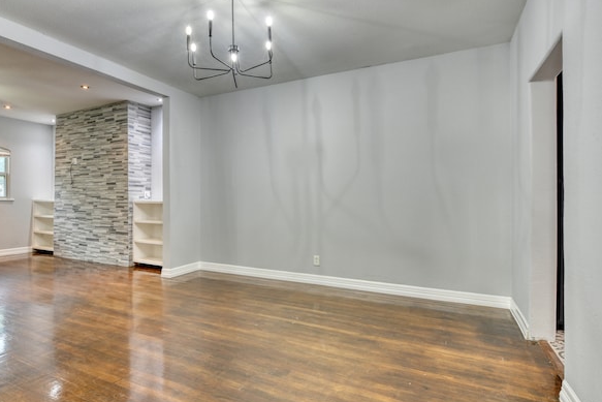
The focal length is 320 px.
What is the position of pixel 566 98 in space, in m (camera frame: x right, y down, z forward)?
(1.49, -0.57, 1.78)

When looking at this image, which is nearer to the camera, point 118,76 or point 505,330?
point 505,330

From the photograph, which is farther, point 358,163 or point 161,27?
point 358,163

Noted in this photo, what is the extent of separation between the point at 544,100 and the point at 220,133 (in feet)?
13.1

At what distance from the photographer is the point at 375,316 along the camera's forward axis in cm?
310

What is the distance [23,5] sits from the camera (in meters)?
2.64

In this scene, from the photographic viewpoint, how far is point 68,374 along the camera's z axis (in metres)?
2.12

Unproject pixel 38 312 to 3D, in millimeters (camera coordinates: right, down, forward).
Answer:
(-2639, 1120, 3256)

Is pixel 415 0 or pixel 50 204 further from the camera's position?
pixel 50 204

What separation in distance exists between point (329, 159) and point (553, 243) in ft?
8.01

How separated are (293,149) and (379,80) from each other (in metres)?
1.39

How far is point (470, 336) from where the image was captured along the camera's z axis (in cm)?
265

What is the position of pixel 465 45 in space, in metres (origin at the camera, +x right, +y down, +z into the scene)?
(1.72, -1.62, 3.32)

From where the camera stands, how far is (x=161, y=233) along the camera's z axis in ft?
18.2

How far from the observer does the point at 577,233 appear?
1.64 metres

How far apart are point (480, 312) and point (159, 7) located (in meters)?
4.06

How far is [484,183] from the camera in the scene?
11.0 ft

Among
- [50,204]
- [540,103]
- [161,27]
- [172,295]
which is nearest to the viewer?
[540,103]

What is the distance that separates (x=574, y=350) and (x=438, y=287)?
190 centimetres

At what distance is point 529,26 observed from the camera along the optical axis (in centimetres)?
249

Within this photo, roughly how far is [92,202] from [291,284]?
407cm

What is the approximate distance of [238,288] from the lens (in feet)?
13.3

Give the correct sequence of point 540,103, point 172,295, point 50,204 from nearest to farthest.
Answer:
point 540,103
point 172,295
point 50,204
